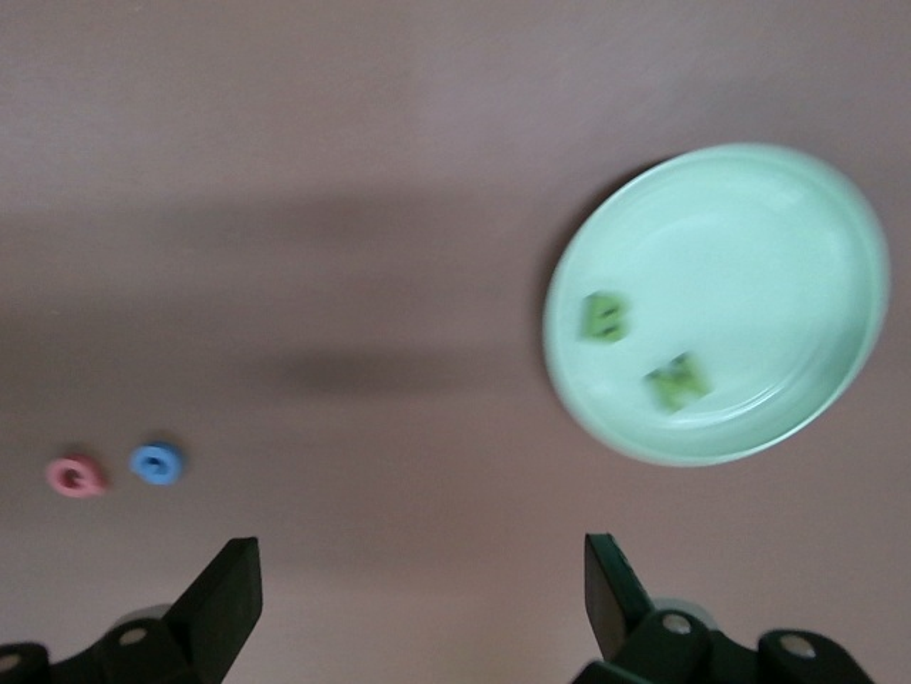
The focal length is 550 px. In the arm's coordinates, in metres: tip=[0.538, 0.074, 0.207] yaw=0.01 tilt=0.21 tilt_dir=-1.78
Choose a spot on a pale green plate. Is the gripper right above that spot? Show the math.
Pale green plate: pixel (716, 305)
Spot straight below the gripper: (453, 334)
Gap right in the image ≈ 0.168 m
Gap up in the image ≈ 0.019 m
Image right, in the arm's axes = (cos(yaw), sin(yaw)) = (cos(0.01), sin(0.01)) = (1.000, 0.010)
Image up, in the arm's axes = (-sin(yaw), cos(yaw)) = (-0.010, 1.000)
Move = gap right · image right + gap up · image up = 0.168 · (1.000, 0.010) + 0.019 · (-0.010, 1.000) = (0.168, 0.021) m
New position = tip + move = (0.538, 0.074) + (0.168, 0.021) = (0.706, 0.095) m
Length of the move = √(0.168² + 0.021²) = 0.169 m
Lined up (within 0.02 m)? 0.169 ≥ 0.02, so no
